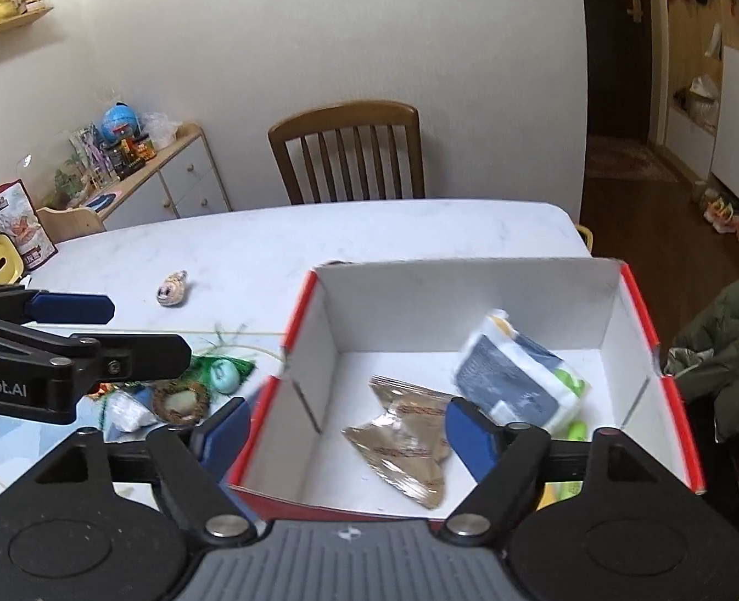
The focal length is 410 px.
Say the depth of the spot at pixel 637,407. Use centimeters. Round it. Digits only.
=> 26
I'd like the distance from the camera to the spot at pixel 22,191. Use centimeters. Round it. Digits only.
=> 68
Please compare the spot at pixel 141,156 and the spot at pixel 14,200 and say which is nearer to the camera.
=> spot at pixel 14,200
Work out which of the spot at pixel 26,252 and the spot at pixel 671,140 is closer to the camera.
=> spot at pixel 26,252
